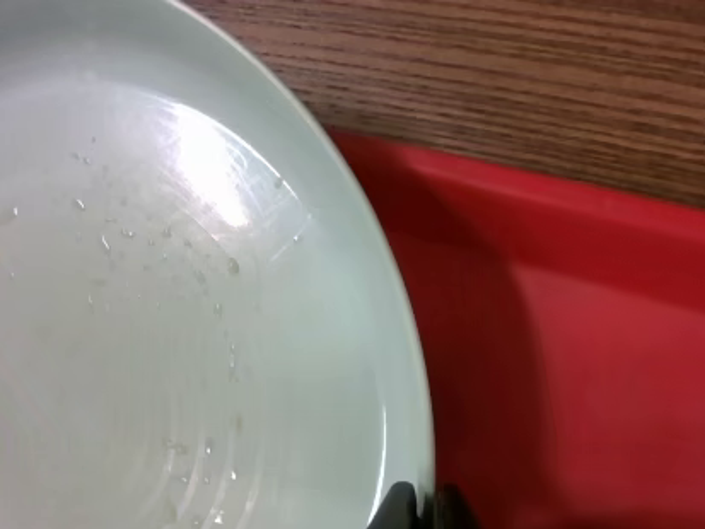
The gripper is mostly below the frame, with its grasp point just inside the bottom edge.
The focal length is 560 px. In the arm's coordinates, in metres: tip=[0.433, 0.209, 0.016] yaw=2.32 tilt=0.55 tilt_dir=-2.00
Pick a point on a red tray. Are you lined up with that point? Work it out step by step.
Red tray: pixel (700, 367)
Going straight down, the gripper lands at: (448, 478)
Gap right in the image ≈ 0.049 m
Gap up in the image ≈ 0.024 m
Image right, in the arm's axes = (cos(yaw), sin(yaw)) = (cos(2.32), sin(2.32)) = (-0.681, 0.732)
Image up, in the arm's axes = (-sin(yaw), cos(yaw)) = (-0.732, -0.681)
Move = gap right × image right + gap up × image up = 0.049 × (-0.681, 0.732) + 0.024 × (-0.732, -0.681) = (-0.051, 0.020) m
New position = tip + move = (0.433, 0.209) + (-0.051, 0.020) = (0.382, 0.229) m
Length of the move = √((-0.051)² + 0.020²) = 0.055 m
Lined up (within 0.02 m)? 0.055 ≥ 0.02, so no
